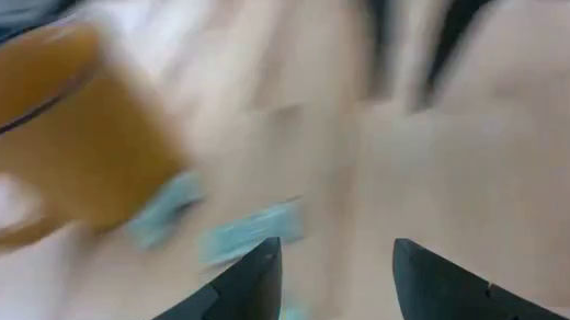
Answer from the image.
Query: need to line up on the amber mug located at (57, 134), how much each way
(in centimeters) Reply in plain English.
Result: Adjust 13.6 centimetres to the left and 2.2 centimetres up.
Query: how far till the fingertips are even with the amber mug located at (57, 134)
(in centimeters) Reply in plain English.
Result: 8.0 centimetres in the pointing direction.
